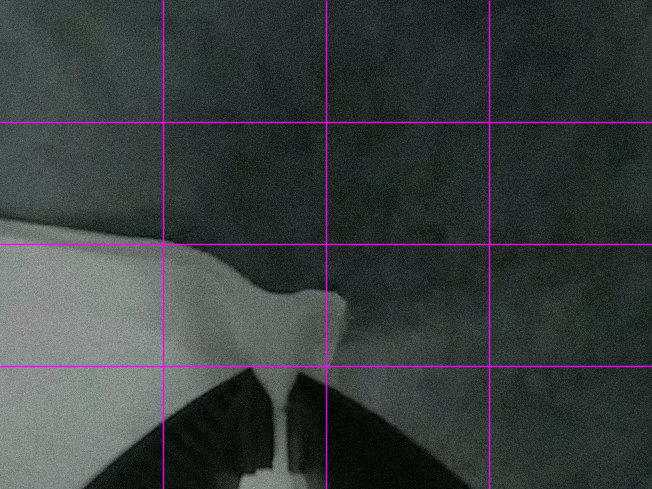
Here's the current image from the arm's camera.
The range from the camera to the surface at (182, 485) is 9.7 cm.
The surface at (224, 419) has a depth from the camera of 11.4 cm.
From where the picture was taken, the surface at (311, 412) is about 11.8 cm away.
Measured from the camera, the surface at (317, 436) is 11.1 cm away.
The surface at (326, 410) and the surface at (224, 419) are 1.8 cm apart.
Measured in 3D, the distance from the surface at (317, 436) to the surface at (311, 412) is 0.8 cm.
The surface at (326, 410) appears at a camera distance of 11.9 cm.
